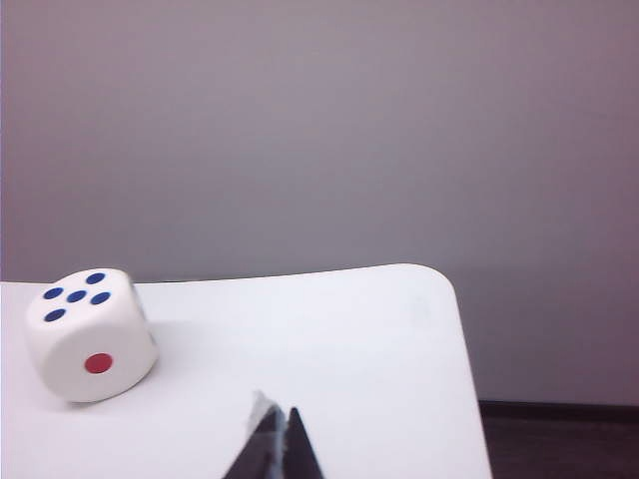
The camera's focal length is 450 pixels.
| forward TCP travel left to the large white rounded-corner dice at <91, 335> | 19.3 cm. |
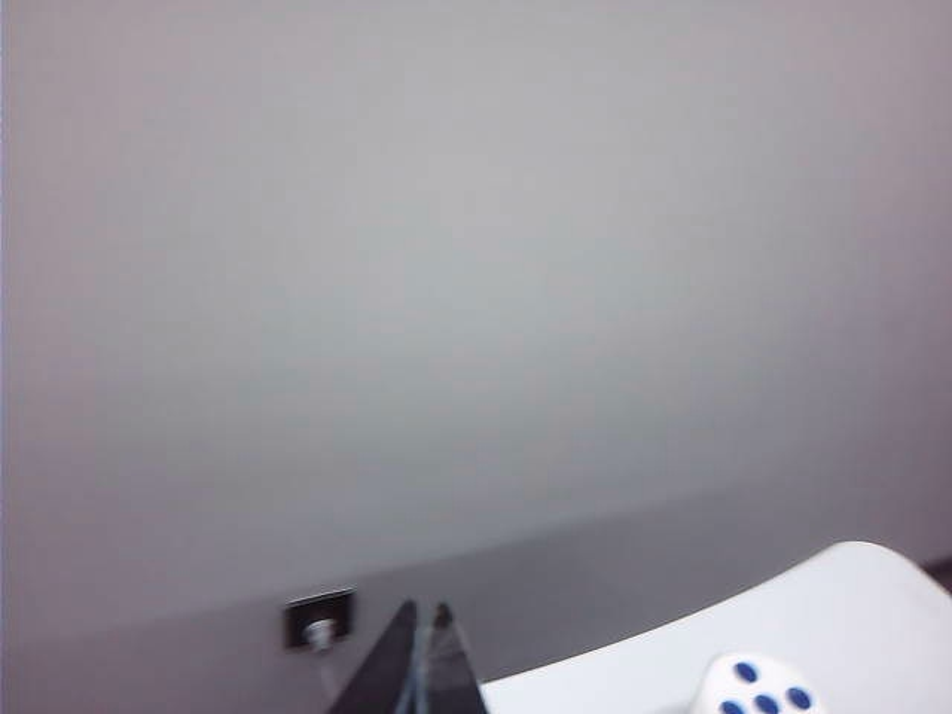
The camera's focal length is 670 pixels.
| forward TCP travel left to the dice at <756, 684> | 21.9 cm. |
